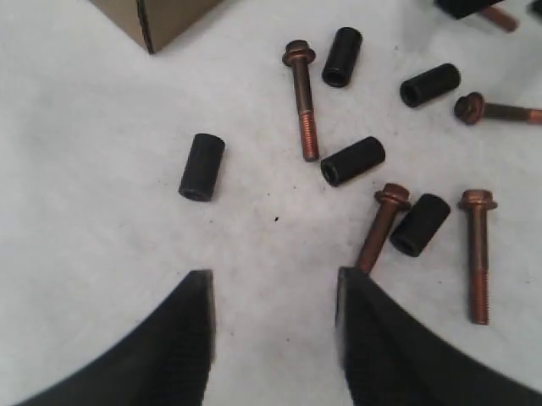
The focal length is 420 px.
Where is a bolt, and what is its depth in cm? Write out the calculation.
Position in the image: (381, 225)
Edges: (356, 260), (401, 186)
Apparent size = sqrt((401 - 356)^2 + (260 - 186)^2) = 87 px
Physical size: about 4.7 cm
Distance from the camera = focal length * physical size / apparent size = 420 * 4.7 / 87 = 22.7 cm
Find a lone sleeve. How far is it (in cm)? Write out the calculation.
Position in the image: (203, 167)
Edges: (193, 199), (211, 134)
Apparent size = sqrt((211 - 193)^2 + (199 - 134)^2) = 67 px
Physical size: about 3.5 cm
Distance from the camera = focal length * physical size / apparent size = 420 * 3.5 / 67 = 21.9 cm
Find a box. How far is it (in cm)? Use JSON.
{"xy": [153, 18], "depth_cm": 22.2}
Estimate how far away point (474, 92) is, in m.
0.25
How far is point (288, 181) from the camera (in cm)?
23.3
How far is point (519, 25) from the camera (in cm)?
28.5
